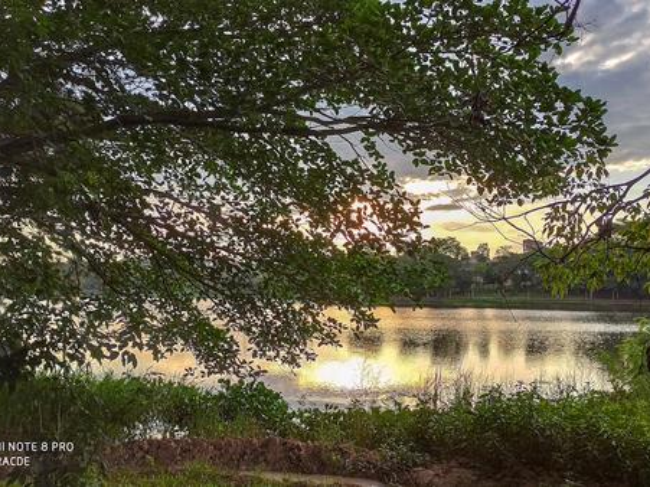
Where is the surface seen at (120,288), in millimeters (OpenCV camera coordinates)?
(-1759, 391, 5532)

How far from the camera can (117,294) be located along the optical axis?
16.6ft

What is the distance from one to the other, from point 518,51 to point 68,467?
3.72m

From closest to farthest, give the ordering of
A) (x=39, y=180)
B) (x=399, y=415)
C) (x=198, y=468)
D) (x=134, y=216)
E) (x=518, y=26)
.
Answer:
1. (x=39, y=180)
2. (x=518, y=26)
3. (x=134, y=216)
4. (x=198, y=468)
5. (x=399, y=415)

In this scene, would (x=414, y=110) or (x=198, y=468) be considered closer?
(x=414, y=110)

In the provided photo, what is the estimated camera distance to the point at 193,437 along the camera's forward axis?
353 inches

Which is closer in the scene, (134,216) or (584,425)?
(134,216)

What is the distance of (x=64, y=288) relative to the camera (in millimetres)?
3719

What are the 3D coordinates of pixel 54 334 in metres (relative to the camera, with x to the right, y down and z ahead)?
(-1.27, 0.43, 3.02)

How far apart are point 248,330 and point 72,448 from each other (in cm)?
326

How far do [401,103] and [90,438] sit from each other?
9.18ft

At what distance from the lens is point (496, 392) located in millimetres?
9784

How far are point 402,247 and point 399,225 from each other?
19 cm

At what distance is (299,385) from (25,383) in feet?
43.1

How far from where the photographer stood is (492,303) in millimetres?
68697

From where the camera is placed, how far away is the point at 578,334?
104ft

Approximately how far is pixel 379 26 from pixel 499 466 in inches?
238

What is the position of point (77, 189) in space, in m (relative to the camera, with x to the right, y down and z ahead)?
(-1.38, -0.30, 3.59)

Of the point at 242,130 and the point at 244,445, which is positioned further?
the point at 244,445

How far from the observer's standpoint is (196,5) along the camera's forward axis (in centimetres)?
443

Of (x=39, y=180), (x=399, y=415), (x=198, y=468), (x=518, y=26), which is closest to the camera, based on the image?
(x=39, y=180)

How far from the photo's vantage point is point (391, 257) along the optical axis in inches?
219

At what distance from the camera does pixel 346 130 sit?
16.9ft
